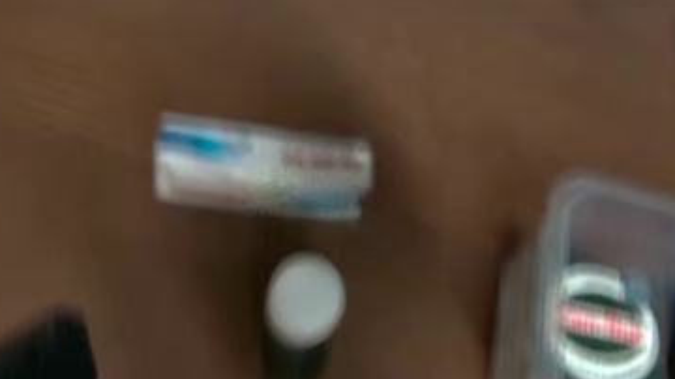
fingertips to the white cap at pixel (306, 295) under 0.07 meters?
[A] No
[B] Yes
Answer: A
